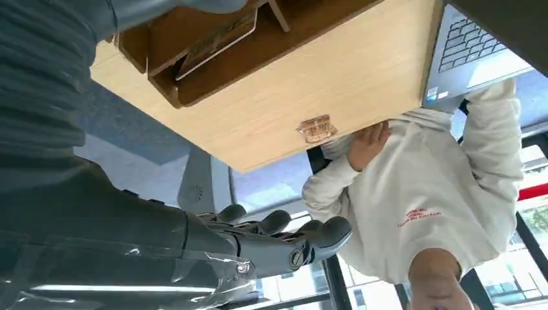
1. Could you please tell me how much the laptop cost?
Sorry, the laptop's price can't be told from this photo.
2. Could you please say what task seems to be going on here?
A robot hand seems to be working at a table with a small item on it, while a person sits nearby with a hand at a laptop.
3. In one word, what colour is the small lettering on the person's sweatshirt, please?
Red
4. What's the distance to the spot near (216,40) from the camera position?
0.177 m.
